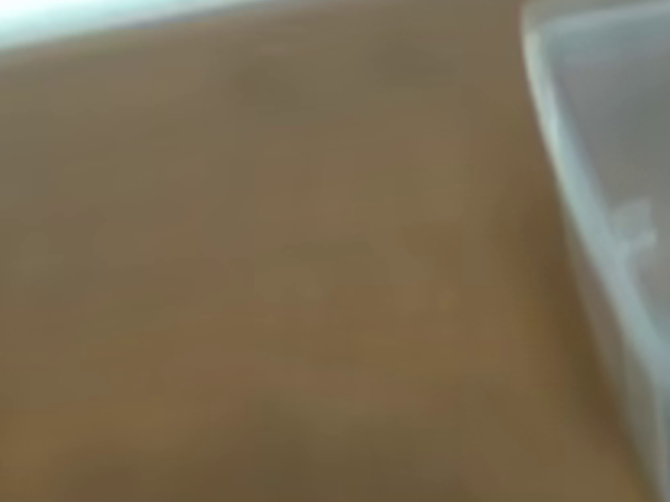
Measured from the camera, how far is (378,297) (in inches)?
16.79

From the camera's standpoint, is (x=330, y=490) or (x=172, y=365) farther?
(x=172, y=365)

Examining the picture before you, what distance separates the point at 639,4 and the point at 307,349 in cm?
18.1

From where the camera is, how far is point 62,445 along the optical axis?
0.402 meters

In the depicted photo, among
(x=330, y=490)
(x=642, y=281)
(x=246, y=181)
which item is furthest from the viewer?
(x=246, y=181)

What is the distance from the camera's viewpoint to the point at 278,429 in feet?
1.262

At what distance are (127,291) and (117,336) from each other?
2.6cm

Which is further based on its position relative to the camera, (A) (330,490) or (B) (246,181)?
(B) (246,181)

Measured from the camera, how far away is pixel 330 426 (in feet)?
1.249

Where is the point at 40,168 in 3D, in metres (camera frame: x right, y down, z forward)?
(-0.144, -0.041, 0.542)

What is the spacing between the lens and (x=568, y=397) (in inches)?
14.47

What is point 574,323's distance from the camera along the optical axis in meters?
0.393

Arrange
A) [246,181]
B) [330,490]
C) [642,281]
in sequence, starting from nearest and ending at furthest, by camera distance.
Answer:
[330,490] → [642,281] → [246,181]

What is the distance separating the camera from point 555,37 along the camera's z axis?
0.375 m

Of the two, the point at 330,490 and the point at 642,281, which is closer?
the point at 330,490

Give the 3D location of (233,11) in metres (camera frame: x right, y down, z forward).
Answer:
(-0.058, -0.142, 0.631)

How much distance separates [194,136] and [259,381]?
0.177m

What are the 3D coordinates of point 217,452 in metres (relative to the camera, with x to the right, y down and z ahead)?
(-0.041, 0.072, 0.383)

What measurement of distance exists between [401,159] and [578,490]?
0.665ft

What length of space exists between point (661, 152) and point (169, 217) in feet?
0.732

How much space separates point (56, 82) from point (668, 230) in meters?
0.356

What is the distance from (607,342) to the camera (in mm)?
377

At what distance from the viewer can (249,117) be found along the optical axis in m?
0.542
